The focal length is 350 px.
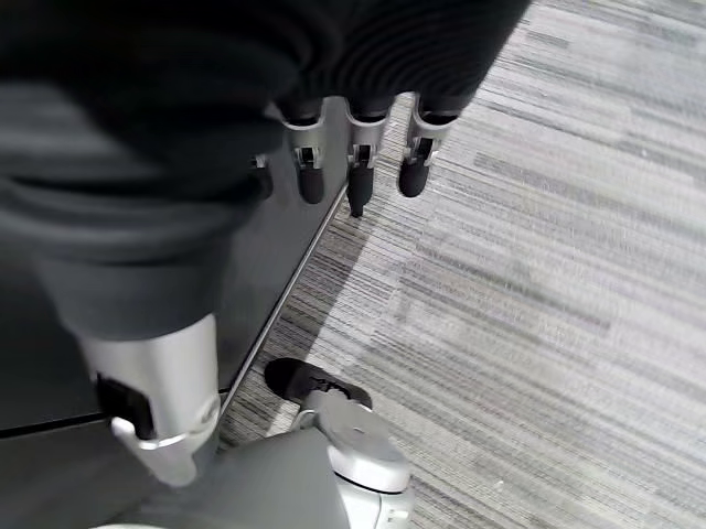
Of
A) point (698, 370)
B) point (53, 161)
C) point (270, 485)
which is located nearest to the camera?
point (53, 161)

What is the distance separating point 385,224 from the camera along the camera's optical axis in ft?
2.150

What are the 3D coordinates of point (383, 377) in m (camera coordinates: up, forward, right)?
(-0.164, 0.589, 0.080)

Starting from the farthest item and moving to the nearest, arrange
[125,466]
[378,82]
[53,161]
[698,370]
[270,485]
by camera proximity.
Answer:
[698,370], [125,466], [270,485], [378,82], [53,161]

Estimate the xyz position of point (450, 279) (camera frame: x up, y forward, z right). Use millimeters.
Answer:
(3, 611, 202)

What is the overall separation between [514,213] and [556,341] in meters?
0.230

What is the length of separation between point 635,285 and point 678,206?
165 millimetres

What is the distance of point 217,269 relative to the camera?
0.247 feet

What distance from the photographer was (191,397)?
3.51 inches

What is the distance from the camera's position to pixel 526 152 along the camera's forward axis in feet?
2.126

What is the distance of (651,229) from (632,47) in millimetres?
385

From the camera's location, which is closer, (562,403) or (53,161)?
(53,161)

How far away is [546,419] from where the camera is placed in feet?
1.749

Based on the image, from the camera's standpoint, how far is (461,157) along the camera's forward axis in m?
0.666

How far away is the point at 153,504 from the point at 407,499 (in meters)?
0.197

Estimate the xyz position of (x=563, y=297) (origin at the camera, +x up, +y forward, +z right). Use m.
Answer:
(-0.026, 0.572, 0.373)

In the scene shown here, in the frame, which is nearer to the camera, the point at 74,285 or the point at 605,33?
the point at 74,285

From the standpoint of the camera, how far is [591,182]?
0.614m

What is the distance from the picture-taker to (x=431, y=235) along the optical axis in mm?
636

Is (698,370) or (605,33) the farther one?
(605,33)

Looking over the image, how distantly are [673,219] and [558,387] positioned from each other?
0.347 m

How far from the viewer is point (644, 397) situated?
51.9 cm

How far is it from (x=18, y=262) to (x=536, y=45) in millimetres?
905
